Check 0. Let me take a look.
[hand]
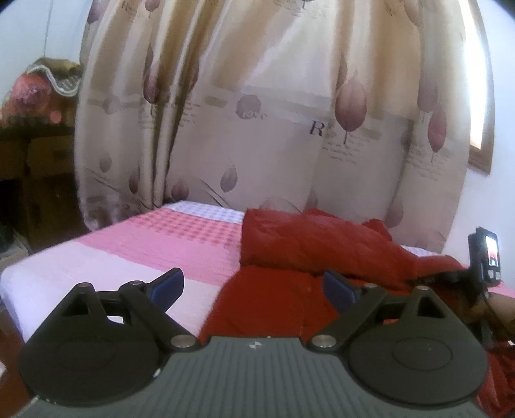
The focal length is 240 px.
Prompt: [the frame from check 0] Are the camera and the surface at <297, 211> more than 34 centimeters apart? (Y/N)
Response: Y

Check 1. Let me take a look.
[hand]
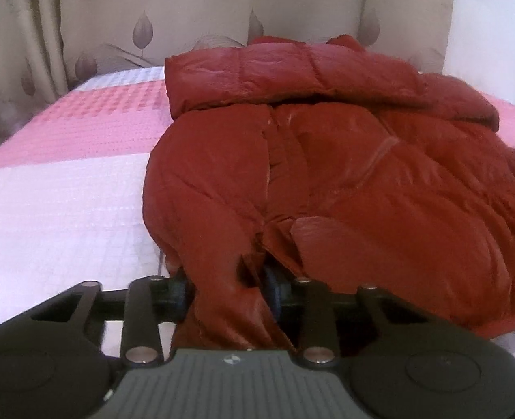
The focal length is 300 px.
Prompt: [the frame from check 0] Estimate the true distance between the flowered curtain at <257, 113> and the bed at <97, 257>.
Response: They're about 58.7 centimeters apart.

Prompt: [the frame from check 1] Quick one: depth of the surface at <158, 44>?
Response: It's about 62.5 centimeters away.

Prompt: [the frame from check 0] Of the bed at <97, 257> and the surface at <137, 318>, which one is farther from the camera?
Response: the bed at <97, 257>

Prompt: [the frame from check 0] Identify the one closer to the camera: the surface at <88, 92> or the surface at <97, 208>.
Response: The nearer one is the surface at <88, 92>.

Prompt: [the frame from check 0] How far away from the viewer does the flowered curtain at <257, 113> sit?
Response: It's about 68.9 centimeters away.

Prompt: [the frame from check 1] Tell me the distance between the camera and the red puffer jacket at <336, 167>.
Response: The depth is 20.6 centimeters.

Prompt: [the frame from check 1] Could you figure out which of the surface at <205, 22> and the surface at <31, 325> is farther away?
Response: That would be the surface at <205, 22>.

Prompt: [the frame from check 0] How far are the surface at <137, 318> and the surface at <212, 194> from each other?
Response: The distance is about 73.1 centimeters.

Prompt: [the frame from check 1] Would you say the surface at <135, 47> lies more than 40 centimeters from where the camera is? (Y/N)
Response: Y

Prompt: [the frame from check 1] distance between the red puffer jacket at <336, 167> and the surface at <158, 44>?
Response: approx 62.8 centimeters

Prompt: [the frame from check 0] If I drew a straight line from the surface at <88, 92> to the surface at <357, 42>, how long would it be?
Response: Around 91.4 centimeters, point to point.

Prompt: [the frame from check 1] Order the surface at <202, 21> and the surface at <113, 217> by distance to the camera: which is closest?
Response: The nearer one is the surface at <113, 217>.

